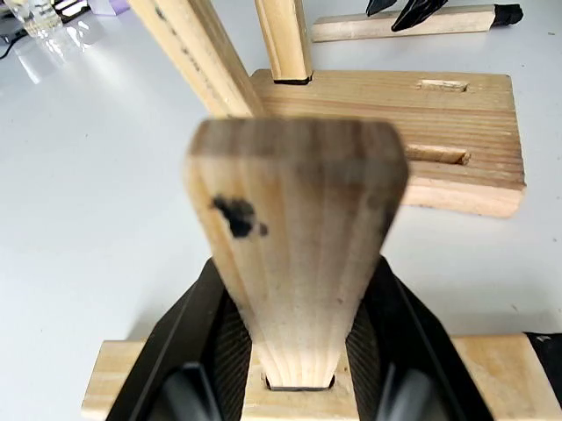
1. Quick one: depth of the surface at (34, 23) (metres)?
approximately 0.539 metres
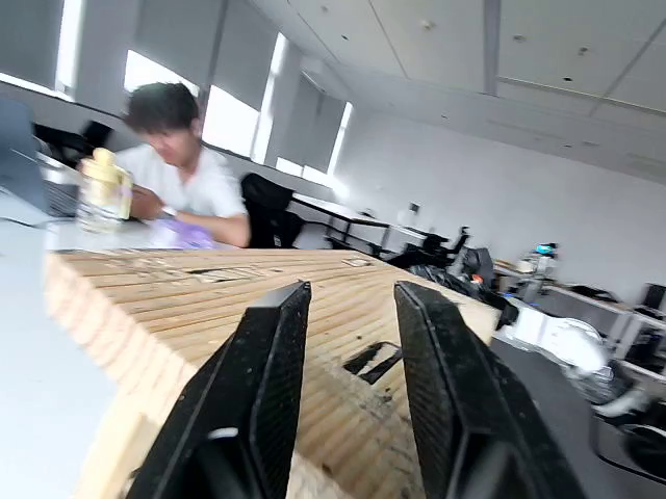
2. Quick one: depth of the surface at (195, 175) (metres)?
approximately 0.968 metres
